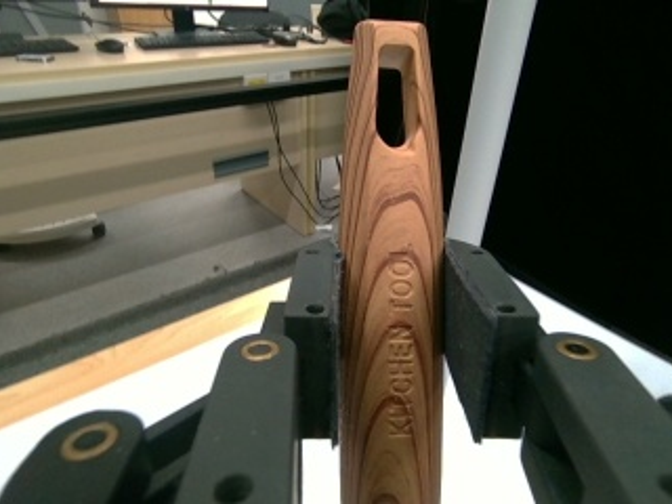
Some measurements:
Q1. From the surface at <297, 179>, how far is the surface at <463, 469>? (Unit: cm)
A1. About 144 cm, straight-line.

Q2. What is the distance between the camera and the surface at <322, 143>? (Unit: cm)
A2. It's about 171 cm away.

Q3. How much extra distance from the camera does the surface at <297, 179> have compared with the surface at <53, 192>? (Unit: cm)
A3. Just about 46 cm.

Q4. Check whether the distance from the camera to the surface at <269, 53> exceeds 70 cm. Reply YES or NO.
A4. YES.

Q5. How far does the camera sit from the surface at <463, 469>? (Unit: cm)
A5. Depth: 38 cm.

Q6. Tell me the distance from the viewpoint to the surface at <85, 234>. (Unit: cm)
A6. About 180 cm from the camera.

